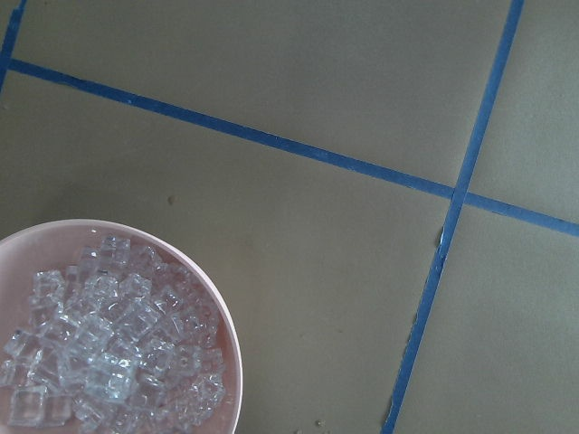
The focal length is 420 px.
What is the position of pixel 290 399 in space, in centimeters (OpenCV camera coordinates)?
(0.0, 15.7, 35.8)

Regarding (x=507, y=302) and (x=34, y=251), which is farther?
(x=507, y=302)

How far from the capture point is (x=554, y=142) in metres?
0.353

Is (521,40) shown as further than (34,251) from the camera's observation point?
Yes

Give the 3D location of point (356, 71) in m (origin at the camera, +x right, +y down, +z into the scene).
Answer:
(0.056, -0.122, 0.353)

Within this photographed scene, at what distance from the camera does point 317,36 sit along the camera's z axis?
1.159 feet

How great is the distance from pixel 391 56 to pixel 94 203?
0.281 metres

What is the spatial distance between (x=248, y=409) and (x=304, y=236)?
15.6 centimetres

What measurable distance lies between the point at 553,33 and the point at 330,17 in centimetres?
18.9

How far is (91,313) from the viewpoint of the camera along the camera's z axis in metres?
0.316

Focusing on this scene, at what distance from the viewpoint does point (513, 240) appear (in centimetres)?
35.5

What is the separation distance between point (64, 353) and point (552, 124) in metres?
0.431

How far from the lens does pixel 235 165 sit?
0.355 m

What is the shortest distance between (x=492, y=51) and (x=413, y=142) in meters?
0.102

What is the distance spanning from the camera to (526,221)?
354 millimetres

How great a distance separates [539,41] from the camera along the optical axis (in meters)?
0.352

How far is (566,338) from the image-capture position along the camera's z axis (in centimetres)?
35.6

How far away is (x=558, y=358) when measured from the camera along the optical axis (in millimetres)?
356

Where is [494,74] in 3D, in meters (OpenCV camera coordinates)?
(0.172, -0.119, 0.353)

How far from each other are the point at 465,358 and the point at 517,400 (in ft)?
0.191

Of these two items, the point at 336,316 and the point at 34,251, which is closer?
the point at 34,251
